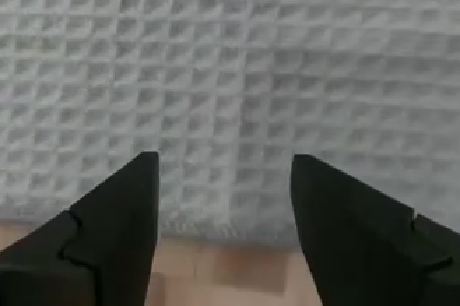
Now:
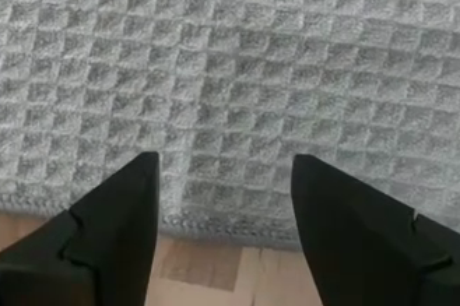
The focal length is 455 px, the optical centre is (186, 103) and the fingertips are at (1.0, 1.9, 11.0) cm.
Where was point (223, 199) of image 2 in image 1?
[268, 208]
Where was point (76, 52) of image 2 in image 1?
[125, 80]
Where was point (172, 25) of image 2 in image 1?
[211, 49]
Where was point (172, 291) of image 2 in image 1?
[223, 296]
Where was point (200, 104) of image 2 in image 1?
[241, 120]
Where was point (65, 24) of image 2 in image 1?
[113, 55]
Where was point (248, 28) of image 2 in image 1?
[281, 47]
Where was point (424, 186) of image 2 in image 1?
out of view
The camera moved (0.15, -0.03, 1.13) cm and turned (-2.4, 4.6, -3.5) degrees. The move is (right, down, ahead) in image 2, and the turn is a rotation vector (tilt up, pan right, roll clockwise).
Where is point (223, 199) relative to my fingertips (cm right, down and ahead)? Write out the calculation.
Match in image 1: (268, 208)
Lens distortion: small
Corrected for the turn = (268, 208) rotated by (2.4, -4.6, 3.5) degrees = (224, 191)
Disparity in y = 191 - 199 = -8 px, too small to triangulate
Estimated depth ≈ 12.9 cm
Right of the camera = (x - centre x) * depth / focal length = (223 - 186) * 12.9 / 455 = 1.0 cm
Down from the camera = (y - centre y) * depth / focal length = (199 - 103) * 12.9 / 455 = 2.7 cm
From the fingertips = (right, down, depth) - fingertips = (1.0, 2.7, 12.9) - (1.0, 1.9, 11.0) = (0.0, 0.8, 1.9) cm
Would closing now pinch that exact spot? no
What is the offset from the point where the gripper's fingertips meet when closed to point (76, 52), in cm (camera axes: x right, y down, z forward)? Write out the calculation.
Match in image 1: (125, 80)
Lens distortion: small
Corrected for the turn = (125, 80) rotated by (2.4, -4.6, 3.5) degrees = (89, 56)
Disparity in x = 89 - 76 = 13 px
Pixels from centre = 89 - 186 = -97 px
Depth = (focal length * move right - pixels from centre * move ahead) / disparity = (455 * 0.15 - (-97) * 1.13) / 13 = (68.25 - (-109.61)) / 13 = 177.86 / 13 = 13.7 cm
Right of the camera = (x - centre x) * depth / focal length = (76 - 186) * 13.7 / 455 = -3.3 cm
Down from the camera = (y - centre y) * depth / focal length = (52 - 103) * 13.7 / 455 = -1.5 cm
From the fingertips = (right, down, depth) - fingertips = (-3.3, -1.5, 13.7) - (1.0, 1.9, 11.0) = (-4.3, -3.4, 2.7) cm
Would closing now pinch that exact spot? no
